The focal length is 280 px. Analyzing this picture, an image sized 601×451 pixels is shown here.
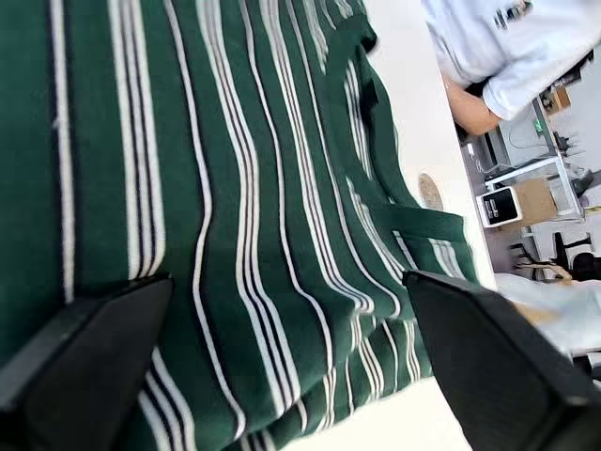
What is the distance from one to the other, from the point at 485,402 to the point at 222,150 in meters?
0.118

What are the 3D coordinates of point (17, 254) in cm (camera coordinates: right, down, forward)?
(-7.3, 0.2, 7.4)

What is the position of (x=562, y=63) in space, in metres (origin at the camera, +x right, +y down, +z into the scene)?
(0.682, -0.472, 0.713)

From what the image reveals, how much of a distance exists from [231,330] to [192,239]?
0.035 meters

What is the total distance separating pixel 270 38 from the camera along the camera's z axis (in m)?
0.155

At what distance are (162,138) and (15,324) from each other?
0.237 ft

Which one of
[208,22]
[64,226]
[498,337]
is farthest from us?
[208,22]

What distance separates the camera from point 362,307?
0.136 m

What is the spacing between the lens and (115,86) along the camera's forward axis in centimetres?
9.9

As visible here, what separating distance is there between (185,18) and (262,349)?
13.8 cm

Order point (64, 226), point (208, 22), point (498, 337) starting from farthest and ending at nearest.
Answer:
point (208, 22), point (64, 226), point (498, 337)

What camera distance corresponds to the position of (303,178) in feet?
0.486

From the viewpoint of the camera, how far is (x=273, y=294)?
11.2 cm

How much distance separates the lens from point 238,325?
0.099 meters

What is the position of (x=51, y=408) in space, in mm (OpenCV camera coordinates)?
(-46, 30, 53)

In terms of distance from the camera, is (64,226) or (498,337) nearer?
(498,337)

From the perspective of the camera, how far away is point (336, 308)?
0.116 m

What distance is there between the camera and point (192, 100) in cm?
11.5

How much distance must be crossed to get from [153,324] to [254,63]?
0.429 ft

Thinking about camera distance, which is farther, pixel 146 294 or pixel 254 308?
pixel 254 308

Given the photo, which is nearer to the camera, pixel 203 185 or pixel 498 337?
pixel 498 337

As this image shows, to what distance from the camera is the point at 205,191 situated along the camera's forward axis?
10.9 cm

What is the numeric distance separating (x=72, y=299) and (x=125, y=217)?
0.097 feet
